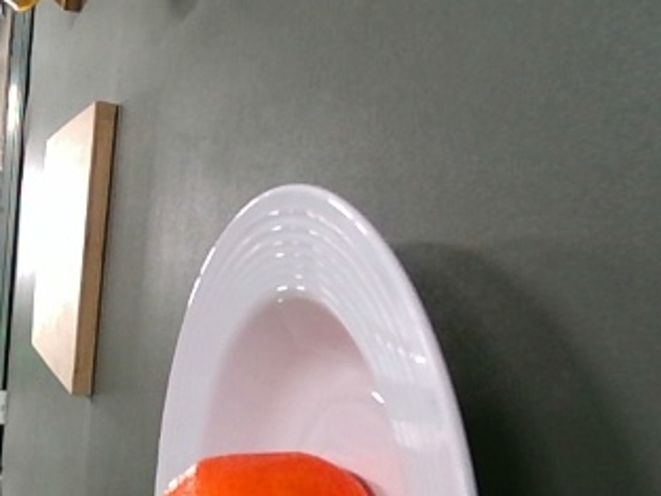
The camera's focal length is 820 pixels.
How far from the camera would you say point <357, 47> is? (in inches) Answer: 11.2 in
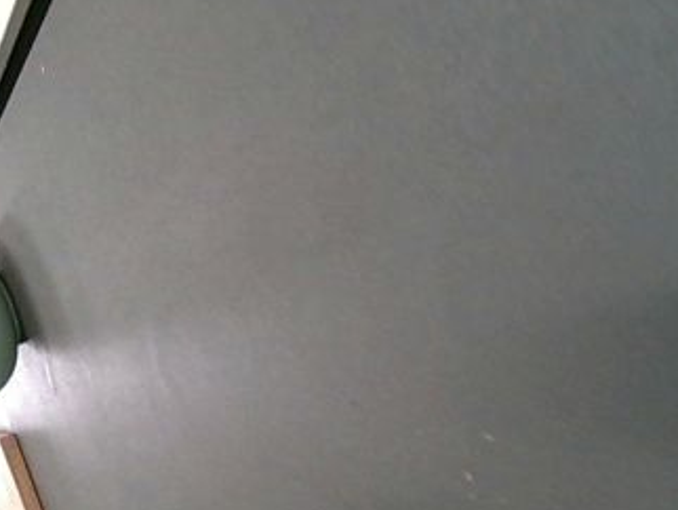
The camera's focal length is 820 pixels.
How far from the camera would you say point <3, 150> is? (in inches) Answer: 19.7 in
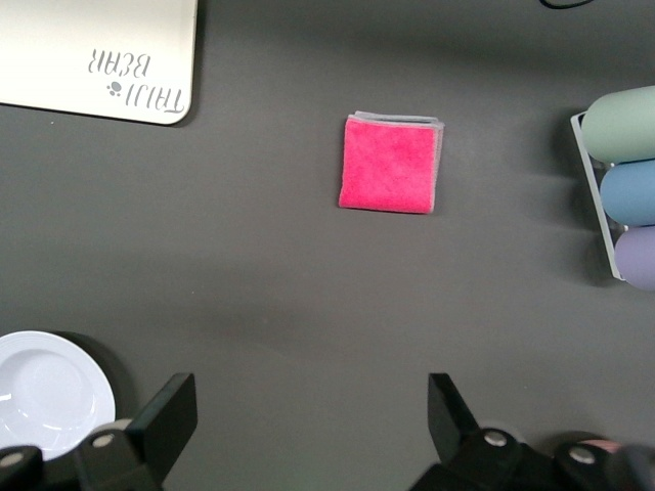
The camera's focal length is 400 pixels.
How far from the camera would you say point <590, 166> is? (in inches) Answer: 19.4 in
